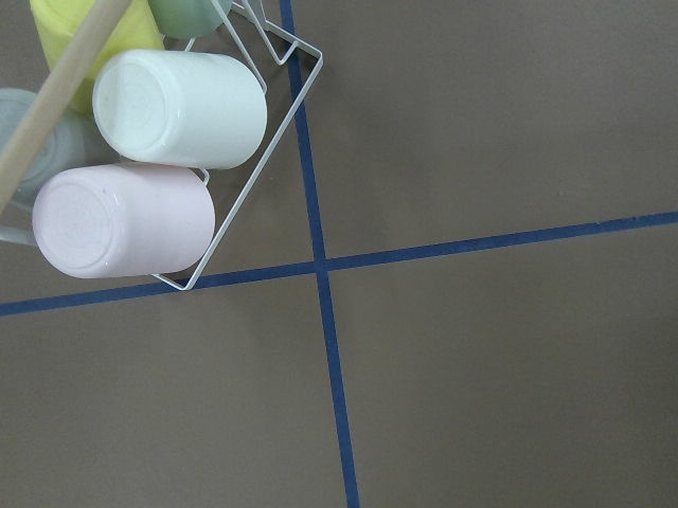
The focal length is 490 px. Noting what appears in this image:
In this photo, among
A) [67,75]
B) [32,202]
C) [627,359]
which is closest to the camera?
[67,75]

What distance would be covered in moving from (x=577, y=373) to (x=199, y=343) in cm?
31.6

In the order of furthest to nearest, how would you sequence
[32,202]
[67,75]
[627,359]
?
[627,359] → [32,202] → [67,75]

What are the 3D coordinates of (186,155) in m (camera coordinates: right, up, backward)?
(-0.087, 0.058, -0.280)

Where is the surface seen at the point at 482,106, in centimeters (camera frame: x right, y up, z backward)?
(12.1, 12.8, -41.9)

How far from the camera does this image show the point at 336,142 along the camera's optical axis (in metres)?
0.419

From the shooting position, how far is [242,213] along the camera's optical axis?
41.8cm

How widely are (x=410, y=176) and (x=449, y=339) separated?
141 mm

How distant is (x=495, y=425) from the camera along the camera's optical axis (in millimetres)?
407

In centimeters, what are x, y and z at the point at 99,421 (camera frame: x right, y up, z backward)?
(-20.1, -13.8, -41.2)

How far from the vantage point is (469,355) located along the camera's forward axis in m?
0.410

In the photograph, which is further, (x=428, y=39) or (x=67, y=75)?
(x=428, y=39)

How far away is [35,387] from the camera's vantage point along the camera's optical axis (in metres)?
0.414

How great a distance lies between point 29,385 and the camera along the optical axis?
414 millimetres

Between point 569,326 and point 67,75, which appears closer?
point 67,75

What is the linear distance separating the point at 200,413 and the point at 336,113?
0.277 metres

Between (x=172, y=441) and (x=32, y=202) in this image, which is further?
(x=172, y=441)

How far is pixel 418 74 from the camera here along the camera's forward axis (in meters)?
0.421

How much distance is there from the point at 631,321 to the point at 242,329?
0.325 metres

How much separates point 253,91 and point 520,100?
23.6cm

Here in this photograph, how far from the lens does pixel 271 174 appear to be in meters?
0.419

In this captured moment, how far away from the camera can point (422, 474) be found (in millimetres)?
407

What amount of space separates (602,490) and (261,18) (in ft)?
1.593
